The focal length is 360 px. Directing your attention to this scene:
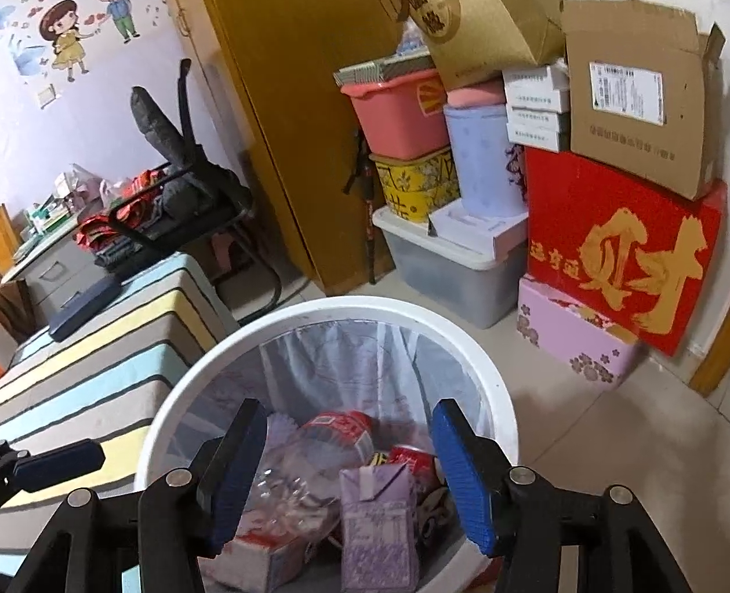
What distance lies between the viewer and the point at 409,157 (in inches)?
31.47

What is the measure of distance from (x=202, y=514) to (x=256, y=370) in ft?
0.743

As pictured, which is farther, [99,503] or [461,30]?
[461,30]

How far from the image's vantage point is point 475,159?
0.696 meters

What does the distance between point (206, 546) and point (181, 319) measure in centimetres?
35.3

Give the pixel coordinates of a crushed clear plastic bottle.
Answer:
(296, 486)

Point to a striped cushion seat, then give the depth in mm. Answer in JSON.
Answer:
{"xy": [111, 352], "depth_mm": 329}

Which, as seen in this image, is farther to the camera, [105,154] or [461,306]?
[105,154]

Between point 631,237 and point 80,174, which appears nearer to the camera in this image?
point 631,237

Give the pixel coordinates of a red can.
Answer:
(412, 459)

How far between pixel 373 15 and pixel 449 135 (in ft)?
1.392

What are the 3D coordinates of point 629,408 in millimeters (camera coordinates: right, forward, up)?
(595, 604, -236)

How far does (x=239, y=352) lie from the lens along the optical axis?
0.270 m

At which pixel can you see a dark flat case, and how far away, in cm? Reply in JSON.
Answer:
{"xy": [84, 309], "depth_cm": 40.6}

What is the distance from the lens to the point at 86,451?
0.126 m

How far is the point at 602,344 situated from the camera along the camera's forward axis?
0.615 m

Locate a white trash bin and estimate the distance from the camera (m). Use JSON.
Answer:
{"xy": [169, 428], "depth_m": 0.218}

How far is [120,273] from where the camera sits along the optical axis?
85.8 cm

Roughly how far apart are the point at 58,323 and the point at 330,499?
0.499m

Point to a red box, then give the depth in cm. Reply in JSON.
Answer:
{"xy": [627, 248], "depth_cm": 49.6}

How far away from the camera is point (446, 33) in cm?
49.9

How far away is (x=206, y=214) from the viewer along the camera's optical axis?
92.4 centimetres

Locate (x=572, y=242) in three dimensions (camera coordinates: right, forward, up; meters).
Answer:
(0.404, 0.606, 0.110)
